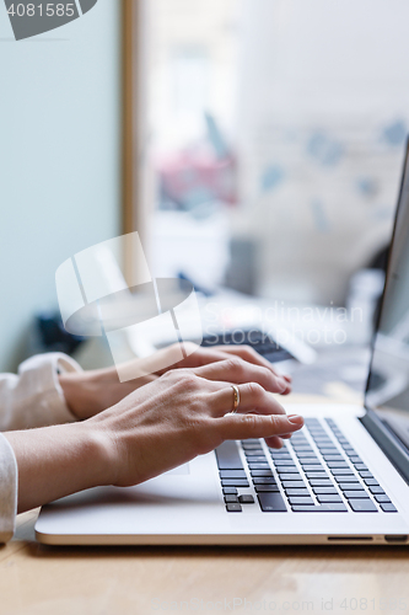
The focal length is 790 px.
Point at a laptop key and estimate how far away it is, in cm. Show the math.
Location: (321, 508)
Opposite edges: (292, 509), (346, 508)
Apparent span = √((346 − 292)² + (509 − 508)²) = 54 px
Real span ≈ 3.4 cm
Depth = focal length × real span / apparent span = 790 × 3.4 / 54 = 49.7 cm
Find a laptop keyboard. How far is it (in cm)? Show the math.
Location: (300, 475)
Opposite edges: (219, 469), (377, 481)
Apparent span = √((377 − 219)² + (481 − 469)²) = 158 px
Real span ≈ 10.8 cm
Depth = focal length × real span / apparent span = 790 × 10.8 / 158 = 54.0 cm
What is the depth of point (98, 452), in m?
0.503
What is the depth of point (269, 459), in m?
0.564
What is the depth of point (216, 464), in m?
0.554
